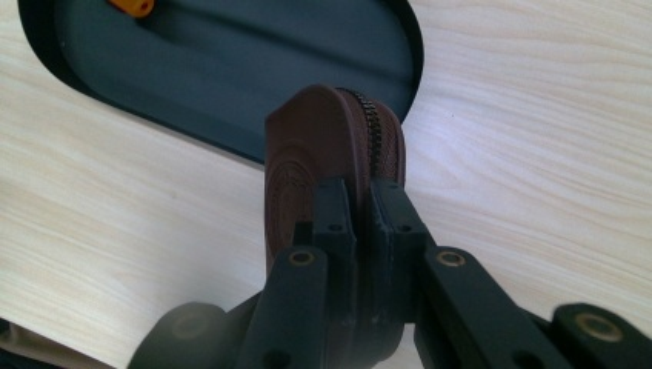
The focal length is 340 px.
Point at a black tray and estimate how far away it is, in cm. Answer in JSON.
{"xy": [200, 65], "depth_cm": 25.9}
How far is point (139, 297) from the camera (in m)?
0.27
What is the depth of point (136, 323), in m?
0.27
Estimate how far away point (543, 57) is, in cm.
24.1
